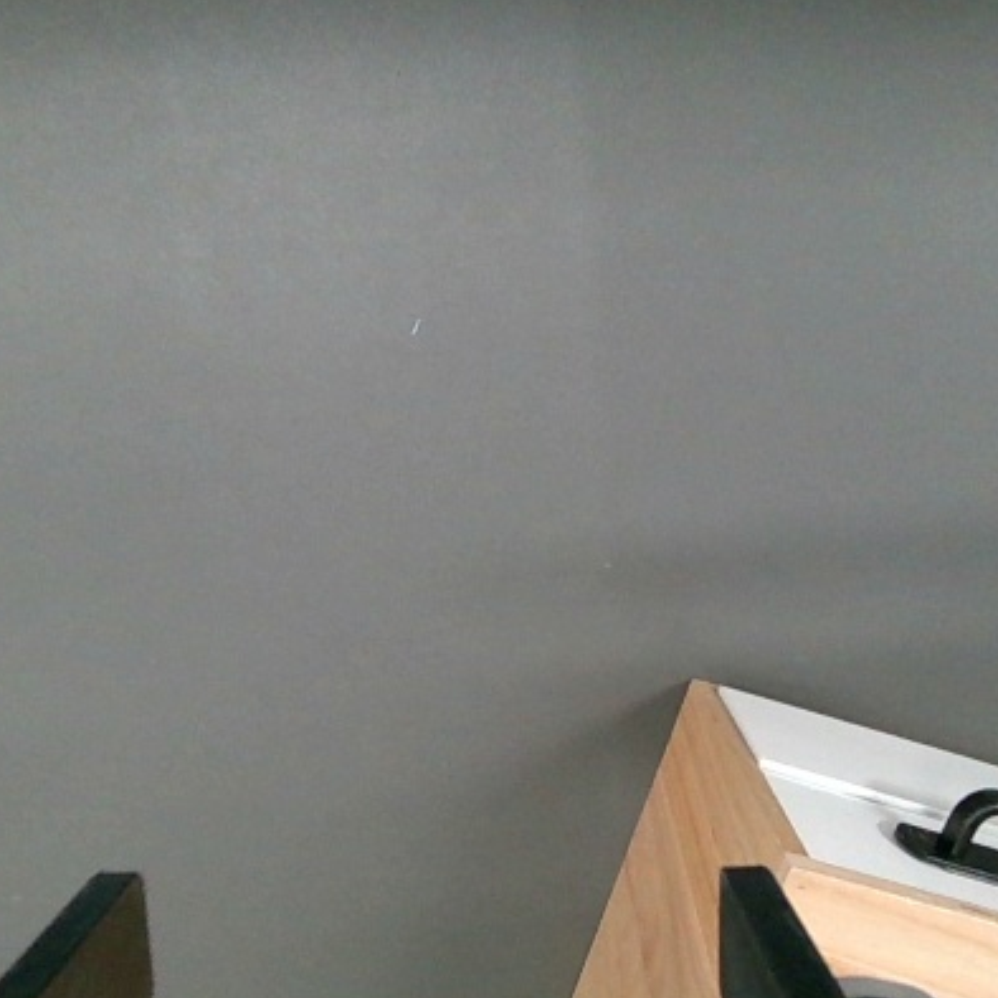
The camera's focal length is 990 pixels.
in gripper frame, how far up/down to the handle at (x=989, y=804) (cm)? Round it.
6 centimeters down
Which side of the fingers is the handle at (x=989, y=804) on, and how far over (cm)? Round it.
22 centimeters right
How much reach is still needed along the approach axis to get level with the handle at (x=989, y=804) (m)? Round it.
~0.25 meters
